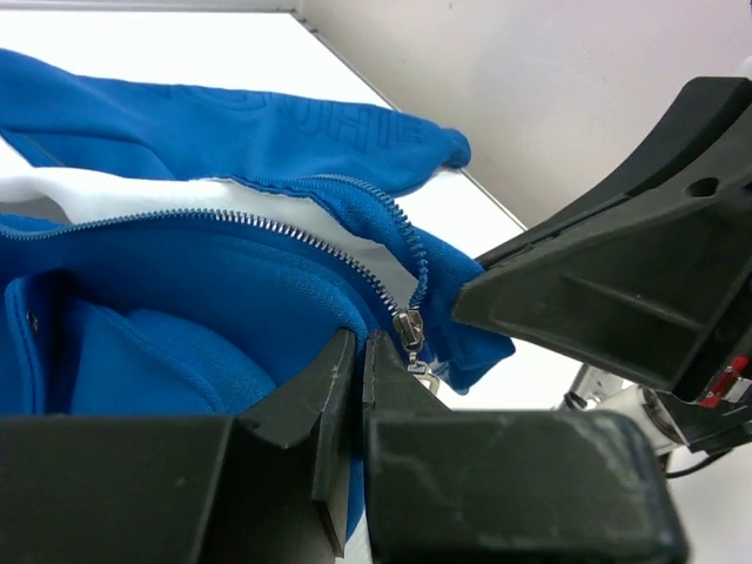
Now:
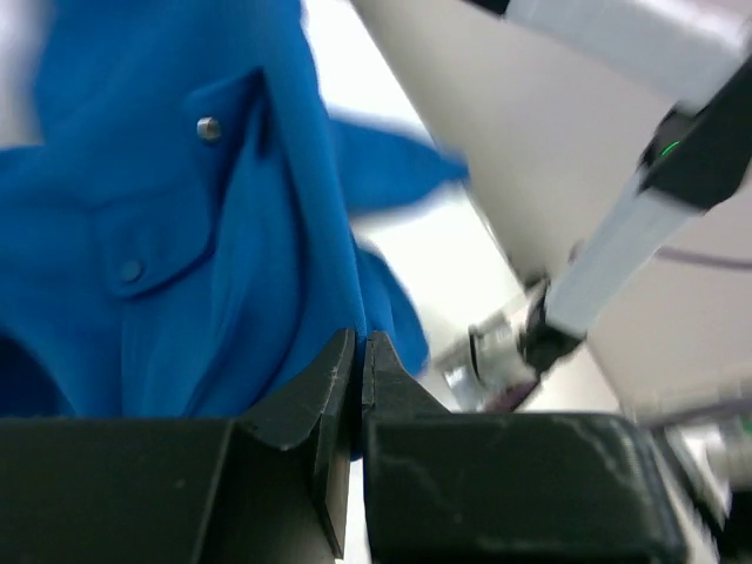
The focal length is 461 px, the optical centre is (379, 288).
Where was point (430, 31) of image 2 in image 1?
[407, 37]
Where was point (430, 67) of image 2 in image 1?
[418, 79]
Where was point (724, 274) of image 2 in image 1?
out of view
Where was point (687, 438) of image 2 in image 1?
out of view
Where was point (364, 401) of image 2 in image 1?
on the gripper
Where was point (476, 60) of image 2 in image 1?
[473, 53]
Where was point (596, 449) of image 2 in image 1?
on the gripper
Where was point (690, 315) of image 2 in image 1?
out of view
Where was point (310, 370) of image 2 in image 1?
on the gripper
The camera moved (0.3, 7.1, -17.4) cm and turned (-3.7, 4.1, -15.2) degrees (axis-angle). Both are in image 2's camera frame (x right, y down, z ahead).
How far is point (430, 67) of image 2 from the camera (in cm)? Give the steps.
Match in image 1: (418, 79)
Lens distortion: small
Without the rotation = (418, 79) rotated by (3.7, -4.1, 15.2) degrees = (445, 58)
Shift in x = 445 - 430 = 15 px
Pixels from centre = 445 - 379 = 66 px
Depth = (focal length × move right - pixels from centre × move ahead) / shift = (461 × 0.3 - 66 × (-17.4)) / 15 = (138.3 - (-1148.4)) / 15 = 1286.7 / 15 = 85.8 cm
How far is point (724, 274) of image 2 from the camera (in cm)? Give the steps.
Match in image 1: out of view, so can't triangulate
Estimated depth ≈ 69.6 cm
